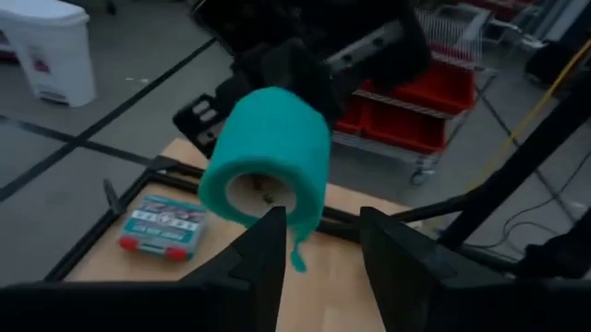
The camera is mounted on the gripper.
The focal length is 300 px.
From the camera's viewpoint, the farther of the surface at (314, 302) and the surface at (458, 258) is the surface at (314, 302).
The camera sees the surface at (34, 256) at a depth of 1246 millimetres.
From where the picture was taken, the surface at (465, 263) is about 64 millimetres away.
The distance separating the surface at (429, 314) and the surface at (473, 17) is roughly 2488 millimetres.
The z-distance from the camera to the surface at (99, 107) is 2092 millimetres.
